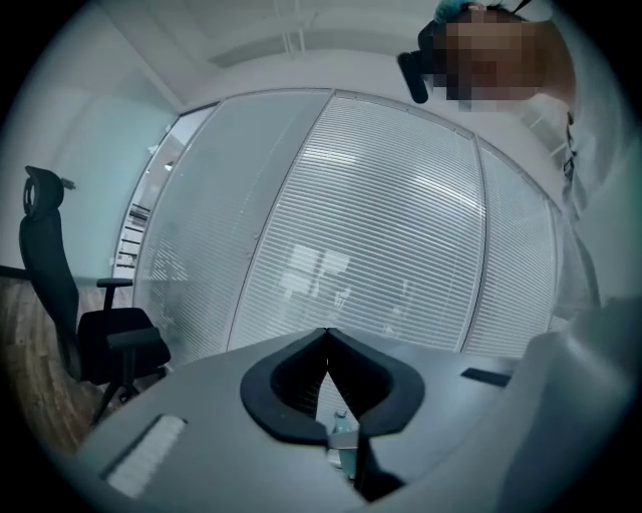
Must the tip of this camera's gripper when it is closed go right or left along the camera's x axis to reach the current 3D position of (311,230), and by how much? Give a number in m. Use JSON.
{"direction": "left", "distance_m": 0.058}

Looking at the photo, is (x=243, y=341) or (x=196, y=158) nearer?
(x=243, y=341)

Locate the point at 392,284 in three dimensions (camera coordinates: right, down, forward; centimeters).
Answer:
(29.8, 11.8, 60.1)

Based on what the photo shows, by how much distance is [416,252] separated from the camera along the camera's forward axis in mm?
607

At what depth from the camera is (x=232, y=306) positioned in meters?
0.637

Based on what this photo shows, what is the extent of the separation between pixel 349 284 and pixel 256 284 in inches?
16.70

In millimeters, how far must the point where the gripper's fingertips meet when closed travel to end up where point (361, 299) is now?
536

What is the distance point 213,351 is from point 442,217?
1369 millimetres

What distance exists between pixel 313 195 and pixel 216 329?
83.9 cm

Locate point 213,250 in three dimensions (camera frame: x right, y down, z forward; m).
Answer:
(-0.579, -0.029, 0.698)

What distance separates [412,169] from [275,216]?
75.1 cm

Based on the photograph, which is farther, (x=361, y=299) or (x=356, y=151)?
(x=356, y=151)

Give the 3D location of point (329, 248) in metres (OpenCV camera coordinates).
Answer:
(0.030, -0.032, 0.650)

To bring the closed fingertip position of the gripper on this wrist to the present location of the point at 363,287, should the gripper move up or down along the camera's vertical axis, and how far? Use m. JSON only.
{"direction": "down", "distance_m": 0.075}

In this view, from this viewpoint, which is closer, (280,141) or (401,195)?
(401,195)

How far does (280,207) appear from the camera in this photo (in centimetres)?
69.9

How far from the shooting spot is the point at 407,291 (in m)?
0.590

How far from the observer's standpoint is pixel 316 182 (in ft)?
2.293

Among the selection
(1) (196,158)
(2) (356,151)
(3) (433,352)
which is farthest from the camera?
(1) (196,158)

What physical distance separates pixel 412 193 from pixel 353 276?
0.499 m

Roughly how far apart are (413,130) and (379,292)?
3.298 feet

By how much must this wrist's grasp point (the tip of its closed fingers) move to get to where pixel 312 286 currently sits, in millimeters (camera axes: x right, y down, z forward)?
(-51, 74, 527)

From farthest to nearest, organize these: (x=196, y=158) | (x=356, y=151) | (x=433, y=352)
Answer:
(x=196, y=158) → (x=356, y=151) → (x=433, y=352)

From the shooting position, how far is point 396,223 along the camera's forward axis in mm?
633

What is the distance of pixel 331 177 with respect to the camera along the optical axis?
2.280ft

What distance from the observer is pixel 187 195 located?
77.2cm

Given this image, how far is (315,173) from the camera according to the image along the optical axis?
706mm
